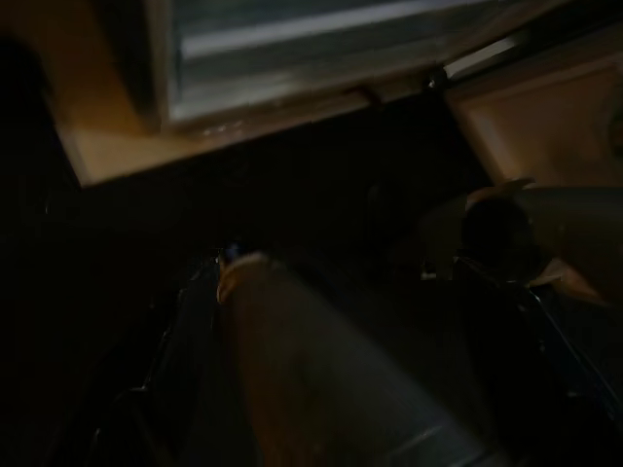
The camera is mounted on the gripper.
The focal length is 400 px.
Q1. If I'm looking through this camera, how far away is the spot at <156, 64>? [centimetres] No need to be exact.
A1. 36 centimetres.

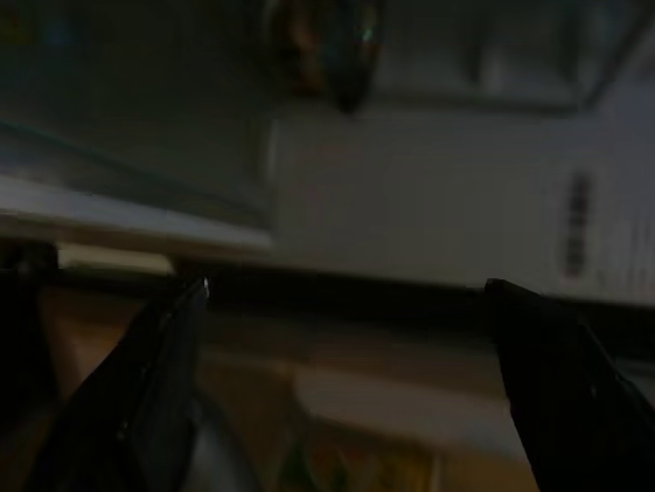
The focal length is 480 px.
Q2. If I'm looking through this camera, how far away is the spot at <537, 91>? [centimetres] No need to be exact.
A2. 32 centimetres.

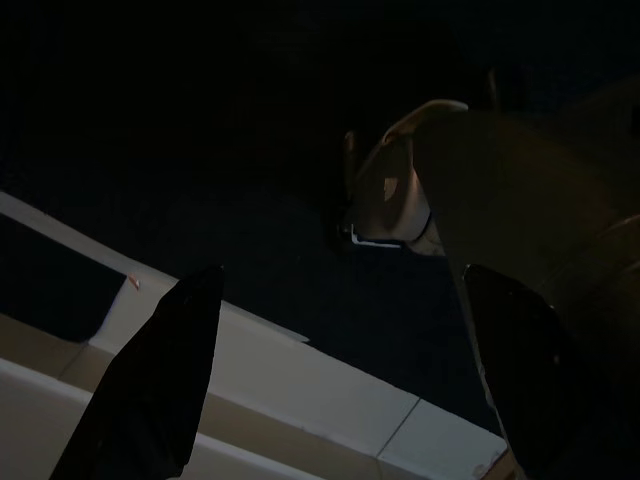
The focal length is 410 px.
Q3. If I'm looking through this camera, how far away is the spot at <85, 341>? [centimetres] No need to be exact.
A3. 71 centimetres.

